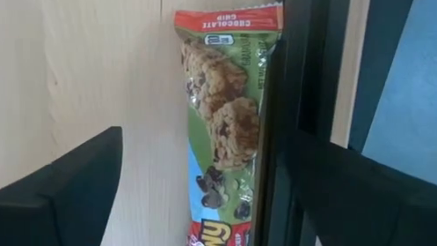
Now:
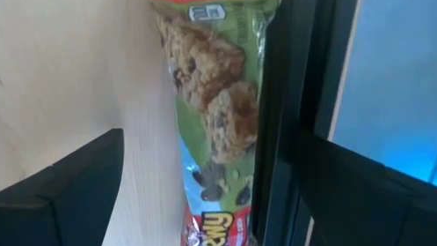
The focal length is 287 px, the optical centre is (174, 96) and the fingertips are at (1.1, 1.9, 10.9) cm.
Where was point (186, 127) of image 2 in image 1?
[194, 134]
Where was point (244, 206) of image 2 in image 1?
[244, 221]
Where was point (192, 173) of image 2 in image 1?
[195, 178]
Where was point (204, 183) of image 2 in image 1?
[205, 189]
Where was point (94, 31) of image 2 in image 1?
[130, 50]
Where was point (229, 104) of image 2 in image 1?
[231, 116]
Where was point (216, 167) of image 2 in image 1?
[217, 173]
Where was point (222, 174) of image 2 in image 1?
[223, 181]
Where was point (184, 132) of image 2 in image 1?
[192, 139]
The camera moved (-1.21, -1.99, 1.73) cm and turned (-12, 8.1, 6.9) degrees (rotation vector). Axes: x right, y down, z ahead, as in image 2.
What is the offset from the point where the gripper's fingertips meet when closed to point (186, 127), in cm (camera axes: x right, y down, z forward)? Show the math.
Match in image 1: (194, 134)
Lens distortion: small
With the camera's turn undone = (194, 134) rotated by (12, -8.1, -6.9) degrees = (154, 73)
Parallax in y = 73 - 127 = -54 px
Pixels from centre = 73 - 96 = -23 px
Depth = (focal length * move down - pixels from centre * move ahead) / parallax = (287 * (-1.99) - (-23) * 1.73) / (-54) = (-571.13 - (-39.79)) / (-54) = -531.34 / (-54) = 9.8 cm
Right of the camera = (x - centre x) * depth / focal length = (186 - 174) * 9.8 / 287 = 0.4 cm
Down from the camera = (y - centre y) * depth / focal length = (127 - 96) * 9.8 / 287 = 1.1 cm
Offset = (right, down, depth) - fingertips = (0.4, 1.1, 9.8) - (1.1, 1.9, 10.9) = (-0.7, -0.8, -1.1) cm
Between the fingers? maybe
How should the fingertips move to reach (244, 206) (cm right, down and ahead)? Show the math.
Match in image 1: (244, 221)
Lens distortion: small
With the camera's turn undone = (244, 221) rotated by (12, -8.1, -6.9) degrees = (209, 146)
Parallax in y = 146 - 206 = -60 px
Pixels from centre = 146 - 96 = 50 px
Depth = (focal length * move down - pixels from centre * move ahead) / parallax = (287 * (-1.99) - 50 * 1.73) / (-60) = (-571.13 - 86.5) / (-60) = -657.63 / (-60) = 11.0 cm
Right of the camera = (x - centre x) * depth / focal length = (244 - 174) * 11.0 / 287 = 2.7 cm
Down from the camera = (y - centre y) * depth / focal length = (206 - 96) * 11.0 / 287 = 4.2 cm
Offset = (right, down, depth) - fingertips = (2.7, 4.2, 11.0) - (1.1, 1.9, 10.9) = (1.6, 2.3, 0.1) cm
Between the fingers? no
